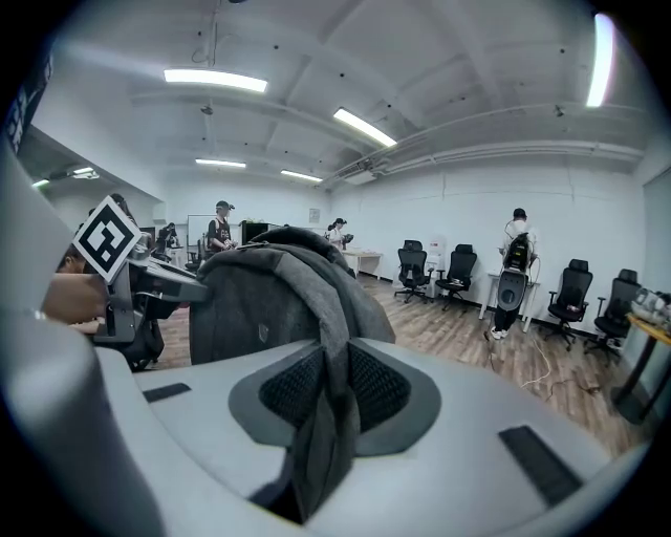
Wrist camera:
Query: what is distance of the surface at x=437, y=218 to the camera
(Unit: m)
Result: 3.11 m.
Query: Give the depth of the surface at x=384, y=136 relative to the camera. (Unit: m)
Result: 2.23 m.
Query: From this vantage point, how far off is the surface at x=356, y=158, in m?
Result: 4.25 m.
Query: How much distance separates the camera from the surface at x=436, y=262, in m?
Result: 2.94 m.
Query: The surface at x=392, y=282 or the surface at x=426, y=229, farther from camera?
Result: The surface at x=392, y=282.
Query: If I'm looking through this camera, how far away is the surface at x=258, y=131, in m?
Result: 2.91 m.
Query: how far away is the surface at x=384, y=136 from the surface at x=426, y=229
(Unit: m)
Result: 2.17 m.
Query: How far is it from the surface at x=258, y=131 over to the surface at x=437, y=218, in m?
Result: 4.63 m.
